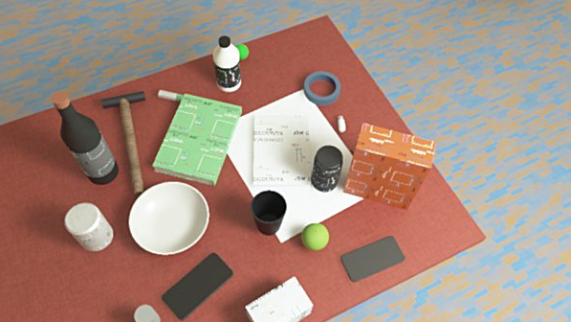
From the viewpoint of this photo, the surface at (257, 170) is 1.25 metres away.
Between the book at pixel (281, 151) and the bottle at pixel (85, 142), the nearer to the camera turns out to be the bottle.
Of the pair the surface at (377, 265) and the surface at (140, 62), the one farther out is the surface at (140, 62).
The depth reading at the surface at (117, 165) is 1.25 metres.
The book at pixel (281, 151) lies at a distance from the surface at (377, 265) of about 0.37 metres.
